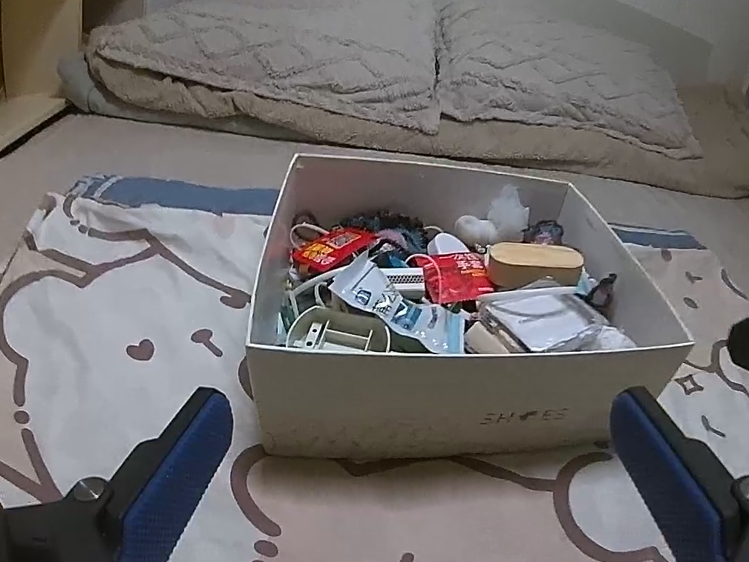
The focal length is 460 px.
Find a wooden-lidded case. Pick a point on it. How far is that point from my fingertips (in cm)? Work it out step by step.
Where the fingertips would meet: pixel (416, 382), depth ~ 13.1 cm
Wooden-lidded case: pixel (534, 263), depth ~ 38.2 cm
Forward = object depth - fingertip depth = 38.2 - 13.1 = 25.1 cm
Right of the fingertips ~ 10.0 cm
Down from the fingertips ~ -3.5 cm
Straight-line distance = sqrt(forward**2 + right**2 + down**2) = sqrt(25.1**2 + 10.0**2 + (-3.5)**2) = 27.2 cm
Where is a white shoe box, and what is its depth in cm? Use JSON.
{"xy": [407, 396], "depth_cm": 26.4}
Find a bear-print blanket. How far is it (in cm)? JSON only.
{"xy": [73, 348], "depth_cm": 29.8}
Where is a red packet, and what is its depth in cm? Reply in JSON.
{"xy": [459, 278], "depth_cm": 39.7}
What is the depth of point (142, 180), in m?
0.532
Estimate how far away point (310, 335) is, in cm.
28.6
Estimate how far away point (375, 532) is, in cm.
25.3
